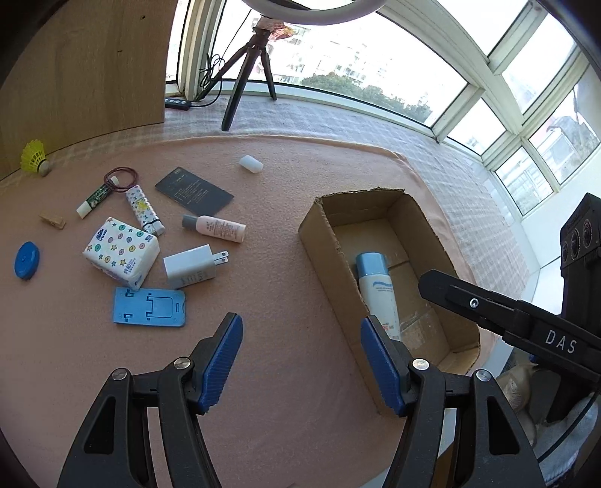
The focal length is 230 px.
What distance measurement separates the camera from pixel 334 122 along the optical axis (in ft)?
1.566

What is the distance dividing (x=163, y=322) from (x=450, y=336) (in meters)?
0.370

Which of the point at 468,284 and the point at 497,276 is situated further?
the point at 497,276

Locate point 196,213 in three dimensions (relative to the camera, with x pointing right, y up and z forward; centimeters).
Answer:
(-12.5, 5.1, 25.1)

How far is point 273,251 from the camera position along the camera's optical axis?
26.4cm

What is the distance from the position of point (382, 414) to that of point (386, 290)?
0.151 m

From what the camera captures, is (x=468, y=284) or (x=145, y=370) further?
(x=145, y=370)

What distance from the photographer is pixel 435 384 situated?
0.060 metres

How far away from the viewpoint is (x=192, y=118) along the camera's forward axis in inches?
13.01

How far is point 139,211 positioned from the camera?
0.215 meters

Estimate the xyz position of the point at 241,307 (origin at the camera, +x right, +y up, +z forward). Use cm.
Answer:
(-6.1, -5.2, 22.3)

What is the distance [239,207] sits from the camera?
276 millimetres

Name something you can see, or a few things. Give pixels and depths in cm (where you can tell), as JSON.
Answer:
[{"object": "fuzzy pinkish mat", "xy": [293, 210], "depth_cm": 30.2}, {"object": "dark card", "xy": [194, 192], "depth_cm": 26.1}, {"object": "ring light tripod", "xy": [241, 81]}, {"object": "checked cloth", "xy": [338, 120], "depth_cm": 49.0}, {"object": "white charger", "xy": [194, 265], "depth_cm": 19.1}, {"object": "blue phone stand", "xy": [148, 306], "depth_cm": 18.3}]

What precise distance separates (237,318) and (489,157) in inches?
65.68

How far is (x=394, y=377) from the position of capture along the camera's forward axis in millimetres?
71

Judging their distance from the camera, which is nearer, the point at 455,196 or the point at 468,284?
the point at 468,284

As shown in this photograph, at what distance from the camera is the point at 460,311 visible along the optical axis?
10.5cm

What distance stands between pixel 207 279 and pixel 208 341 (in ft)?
0.461
